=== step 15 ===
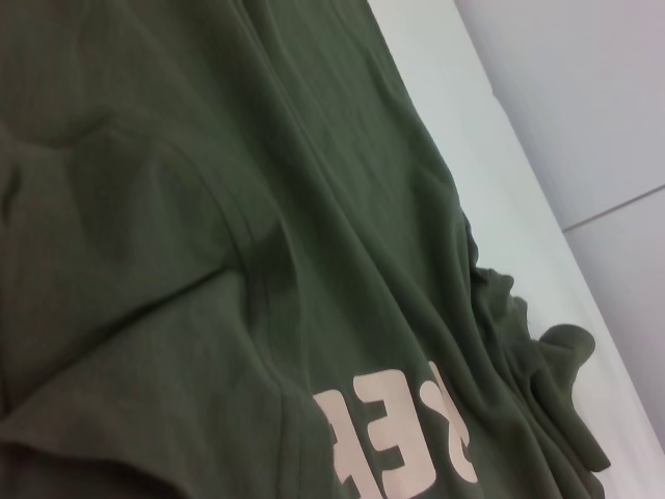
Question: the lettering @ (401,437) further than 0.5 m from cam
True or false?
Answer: false

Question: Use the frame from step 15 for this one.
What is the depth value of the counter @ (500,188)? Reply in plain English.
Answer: Roughly 0.64 m.

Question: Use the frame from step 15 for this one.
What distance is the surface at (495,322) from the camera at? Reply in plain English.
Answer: Approximately 0.40 m.

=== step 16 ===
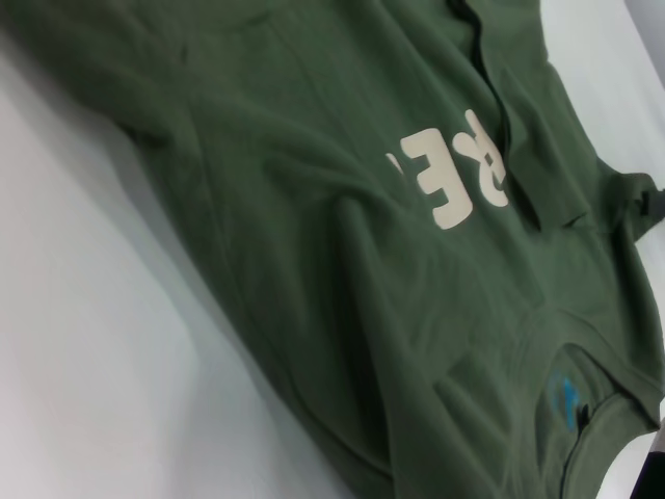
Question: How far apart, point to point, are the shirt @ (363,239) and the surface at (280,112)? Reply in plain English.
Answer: roughly 0.06 m

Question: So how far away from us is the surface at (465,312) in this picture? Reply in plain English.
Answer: Estimated at 0.29 m.

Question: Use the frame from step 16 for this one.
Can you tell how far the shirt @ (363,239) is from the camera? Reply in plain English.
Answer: Roughly 0.24 m.

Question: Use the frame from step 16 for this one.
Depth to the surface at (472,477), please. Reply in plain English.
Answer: Maybe 0.27 m.

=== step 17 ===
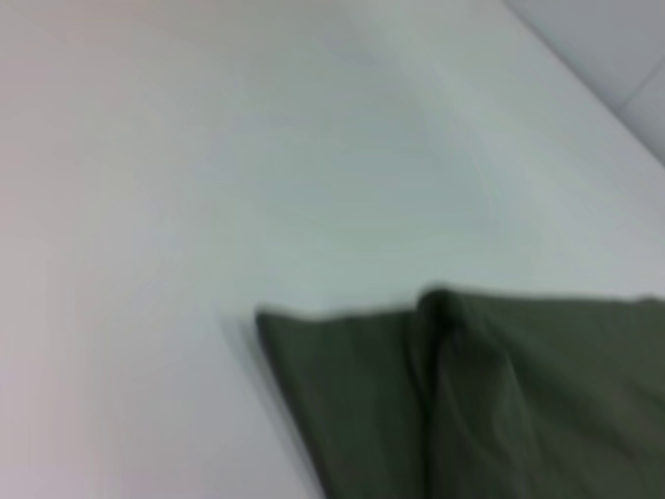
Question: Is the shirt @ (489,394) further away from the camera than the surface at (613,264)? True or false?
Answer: false

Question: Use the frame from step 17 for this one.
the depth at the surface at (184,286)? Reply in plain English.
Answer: The depth is 0.29 m.

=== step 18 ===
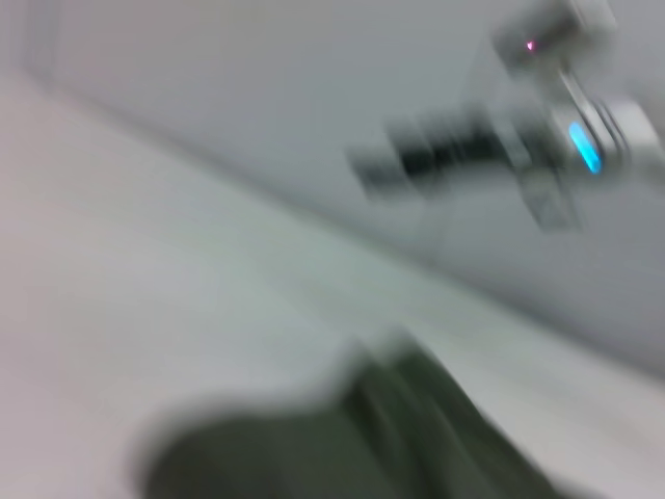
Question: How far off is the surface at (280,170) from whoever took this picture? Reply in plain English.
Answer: Looks like 0.93 m.

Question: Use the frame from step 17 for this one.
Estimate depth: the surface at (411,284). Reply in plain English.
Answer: Its depth is about 0.38 m.

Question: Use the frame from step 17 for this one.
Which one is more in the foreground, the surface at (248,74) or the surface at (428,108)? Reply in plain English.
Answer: the surface at (248,74)

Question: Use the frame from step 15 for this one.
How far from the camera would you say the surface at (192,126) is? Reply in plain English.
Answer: Roughly 0.25 m.

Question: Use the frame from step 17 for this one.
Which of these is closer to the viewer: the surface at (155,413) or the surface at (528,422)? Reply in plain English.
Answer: The surface at (155,413) sits closer.

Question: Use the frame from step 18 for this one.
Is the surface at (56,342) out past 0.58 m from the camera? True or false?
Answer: false

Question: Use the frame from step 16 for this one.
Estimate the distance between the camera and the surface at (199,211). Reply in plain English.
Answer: Estimated at 0.21 m.

